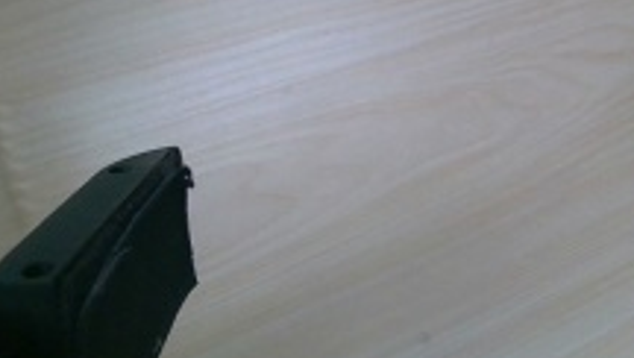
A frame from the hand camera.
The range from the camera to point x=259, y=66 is 12.1 in.
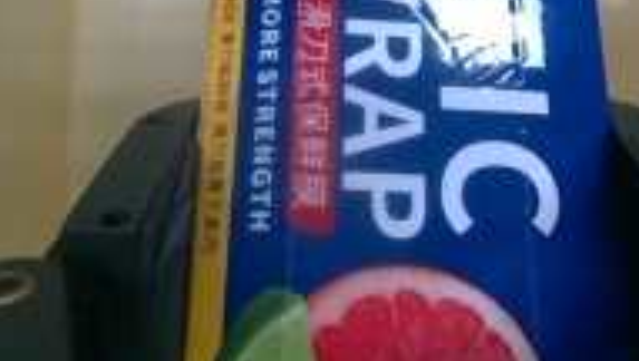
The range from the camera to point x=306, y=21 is 3.6 in.
